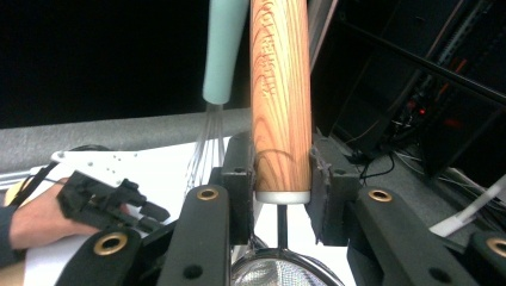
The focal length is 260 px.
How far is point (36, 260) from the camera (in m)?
0.34
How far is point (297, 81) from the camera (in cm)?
9.6
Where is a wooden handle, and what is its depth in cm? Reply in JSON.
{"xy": [279, 49], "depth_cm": 9.6}
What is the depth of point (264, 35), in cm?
9.7
